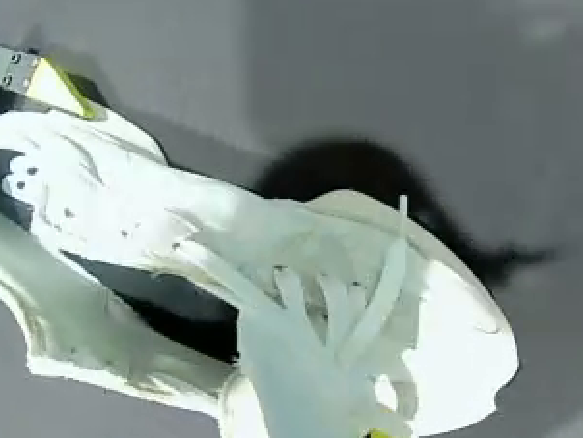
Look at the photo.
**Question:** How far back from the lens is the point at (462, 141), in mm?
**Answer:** 189 millimetres.

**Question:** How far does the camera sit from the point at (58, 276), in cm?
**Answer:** 19.2 centimetres.

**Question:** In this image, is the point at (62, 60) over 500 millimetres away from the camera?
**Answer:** Nope.

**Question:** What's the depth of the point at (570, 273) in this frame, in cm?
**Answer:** 18.6 centimetres.

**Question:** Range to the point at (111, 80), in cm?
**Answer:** 21.2 centimetres.

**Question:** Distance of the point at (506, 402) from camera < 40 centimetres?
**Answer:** Yep.

